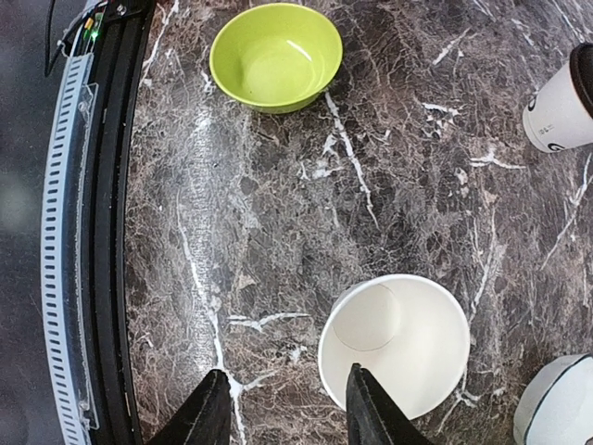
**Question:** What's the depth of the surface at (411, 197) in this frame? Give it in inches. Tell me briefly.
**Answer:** From where the picture was taken, the surface at (411, 197) is about 10.6 inches away.

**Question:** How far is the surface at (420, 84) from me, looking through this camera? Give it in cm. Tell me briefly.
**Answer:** The z-distance from the camera to the surface at (420, 84) is 27.9 centimeters.

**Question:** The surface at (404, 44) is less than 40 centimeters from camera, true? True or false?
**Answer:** true

